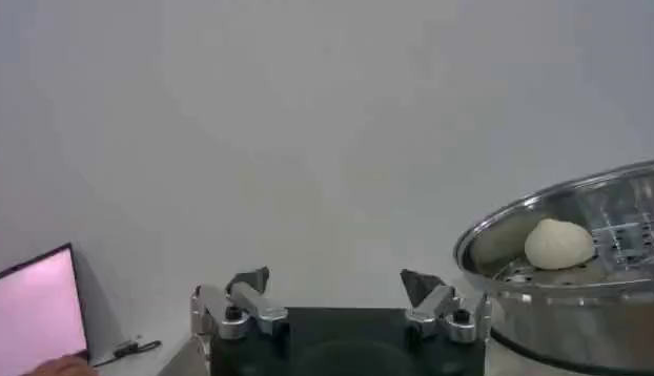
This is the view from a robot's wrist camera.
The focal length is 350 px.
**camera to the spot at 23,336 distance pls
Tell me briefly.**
Roughly 71.2 cm from the viewpoint.

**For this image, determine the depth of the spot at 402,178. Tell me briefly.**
Estimated at 64.9 cm.

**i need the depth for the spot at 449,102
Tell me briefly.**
62.6 cm from the camera.

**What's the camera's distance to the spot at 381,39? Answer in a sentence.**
It's roughly 62.3 cm from the lens.

